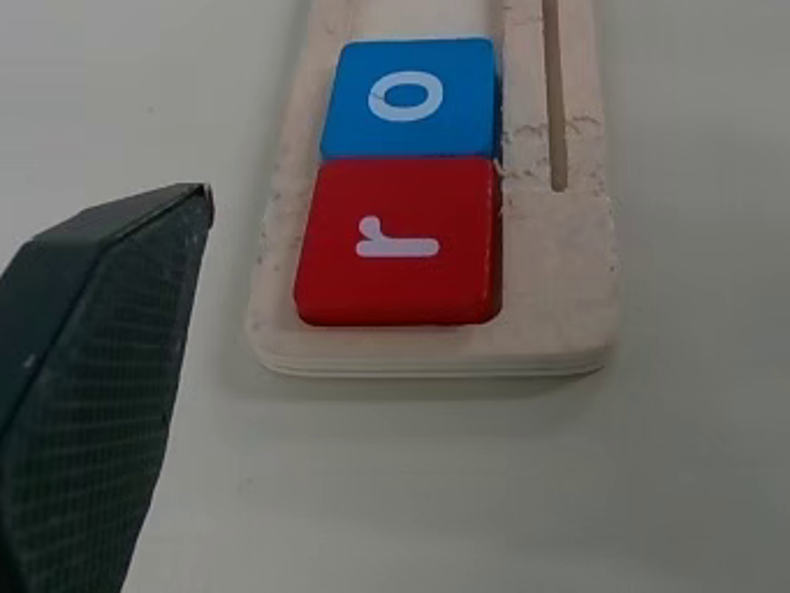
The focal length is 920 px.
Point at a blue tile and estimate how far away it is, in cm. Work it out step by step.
Location: (406, 96)
Edges: (331, 99), (496, 96)
Size in the image = sqrt((496 - 331)^2 + (99 - 96)^2) = 165 px
Actual size ≈ 3.2 cm
Distance = focal length * actual size / size in the image = 920 * 3.2 / 165 = 17.8 cm
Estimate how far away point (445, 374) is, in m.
0.149
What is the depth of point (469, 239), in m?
0.151
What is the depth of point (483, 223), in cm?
15.3
